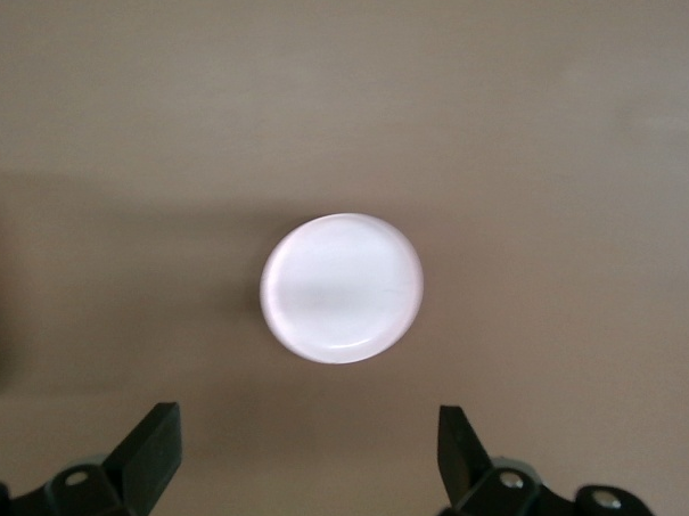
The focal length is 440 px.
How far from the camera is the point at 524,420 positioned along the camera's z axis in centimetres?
62.5

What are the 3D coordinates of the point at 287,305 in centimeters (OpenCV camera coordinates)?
(-6.8, 5.7, 52.8)

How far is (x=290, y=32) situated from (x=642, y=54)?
1.374 ft

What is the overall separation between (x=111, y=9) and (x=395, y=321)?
45.6 centimetres

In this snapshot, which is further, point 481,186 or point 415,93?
point 481,186

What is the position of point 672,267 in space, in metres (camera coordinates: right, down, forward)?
(0.451, 0.013, 0.601)

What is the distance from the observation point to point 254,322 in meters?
0.53

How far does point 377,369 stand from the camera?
0.57 meters

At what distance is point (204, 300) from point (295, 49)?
299 mm

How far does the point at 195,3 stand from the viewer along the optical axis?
0.44 m

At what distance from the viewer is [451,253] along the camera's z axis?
54.9 centimetres

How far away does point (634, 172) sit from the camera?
0.56 metres

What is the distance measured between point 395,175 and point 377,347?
0.21 m

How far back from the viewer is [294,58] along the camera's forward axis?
0.47 metres

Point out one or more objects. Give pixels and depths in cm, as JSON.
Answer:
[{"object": "pink plate", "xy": [341, 288], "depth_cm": 53.6}]

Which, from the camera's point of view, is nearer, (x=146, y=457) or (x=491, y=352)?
(x=146, y=457)

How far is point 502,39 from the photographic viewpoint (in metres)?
0.50
